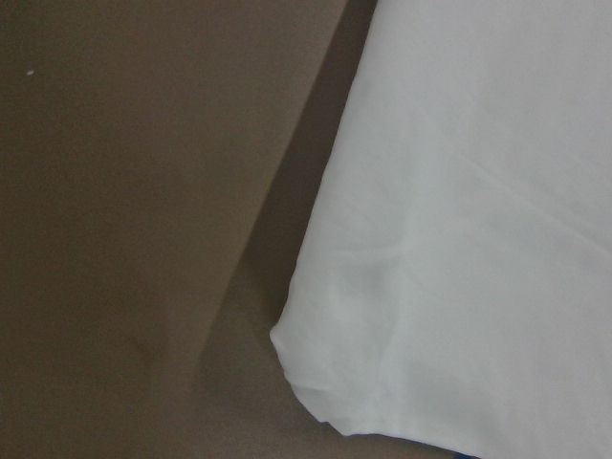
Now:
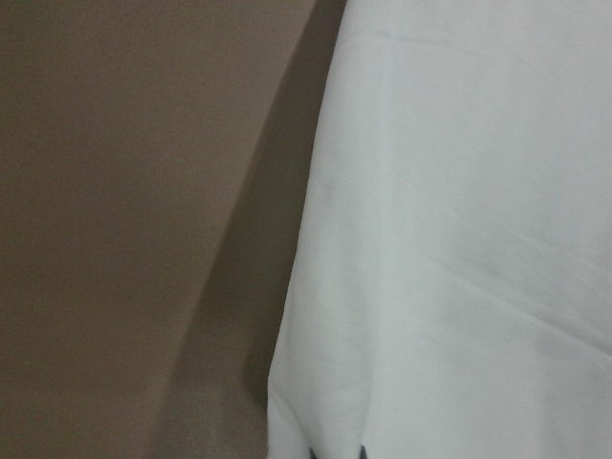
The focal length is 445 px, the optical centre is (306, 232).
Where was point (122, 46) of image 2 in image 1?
out of view
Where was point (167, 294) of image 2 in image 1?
[256, 218]
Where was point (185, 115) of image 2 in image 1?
[271, 42]
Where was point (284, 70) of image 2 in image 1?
out of view
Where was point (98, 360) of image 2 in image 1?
[194, 278]
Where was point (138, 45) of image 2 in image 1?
out of view
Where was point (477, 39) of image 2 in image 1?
out of view
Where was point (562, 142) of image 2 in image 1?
out of view
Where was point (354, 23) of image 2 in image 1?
out of view
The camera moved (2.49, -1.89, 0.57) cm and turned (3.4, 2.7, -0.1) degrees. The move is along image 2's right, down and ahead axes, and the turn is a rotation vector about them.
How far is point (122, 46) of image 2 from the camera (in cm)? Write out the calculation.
In image 1: out of view, so can't triangulate
Estimated depth ~ 16.6 cm
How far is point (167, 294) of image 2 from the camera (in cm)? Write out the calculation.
In image 1: (256, 218)
Lens distortion: small
Corrected for the turn = (256, 218) rotated by (-3.4, -2.7, 0.1) degrees = (235, 244)
Parallax in x = 235 - 167 = 68 px
Pixels from centre = 235 - 306 = -71 px
Depth = (focal length * move right - pixels from centre * move ahead) / parallax = (445 * 2.49 - (-71) * 0.57) / 68 = (1108.05 - (-40.47)) / 68 = 1148.52 / 68 = 16.9 cm
